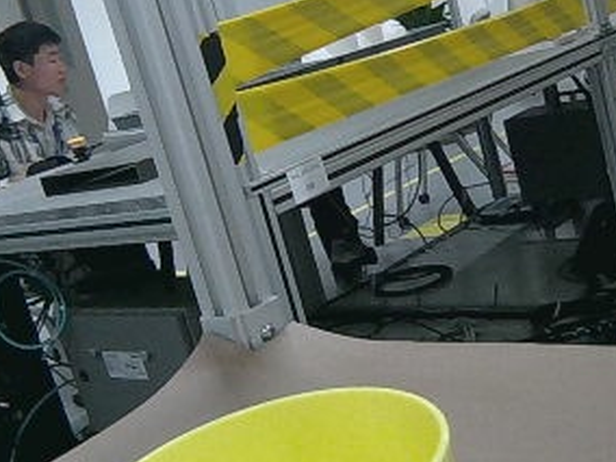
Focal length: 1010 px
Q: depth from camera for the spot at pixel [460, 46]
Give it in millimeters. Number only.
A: 1890
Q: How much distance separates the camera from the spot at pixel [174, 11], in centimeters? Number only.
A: 52.0
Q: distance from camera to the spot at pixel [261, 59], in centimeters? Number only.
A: 149.8
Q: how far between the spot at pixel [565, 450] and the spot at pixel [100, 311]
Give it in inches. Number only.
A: 76.3
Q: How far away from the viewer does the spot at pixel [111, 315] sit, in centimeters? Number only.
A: 221.0
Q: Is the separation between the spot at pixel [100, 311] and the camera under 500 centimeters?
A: Yes.
